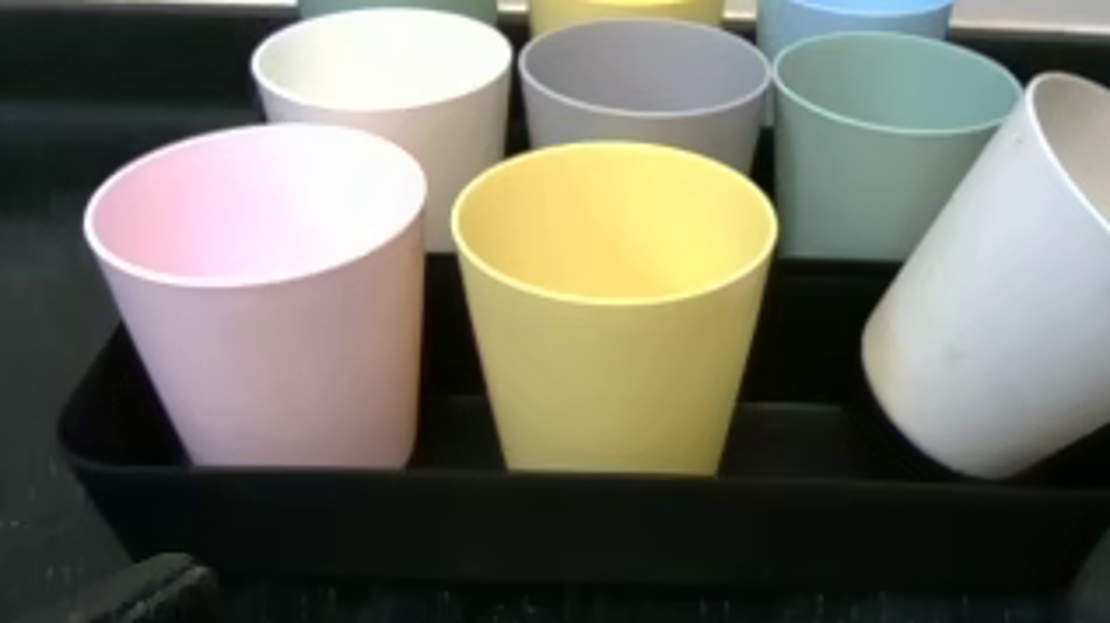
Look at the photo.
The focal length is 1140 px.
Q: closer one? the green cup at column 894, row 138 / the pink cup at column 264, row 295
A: the pink cup
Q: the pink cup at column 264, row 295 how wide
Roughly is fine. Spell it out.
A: sixty-seven millimetres
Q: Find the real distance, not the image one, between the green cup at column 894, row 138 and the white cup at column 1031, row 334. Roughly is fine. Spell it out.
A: eighty-seven millimetres
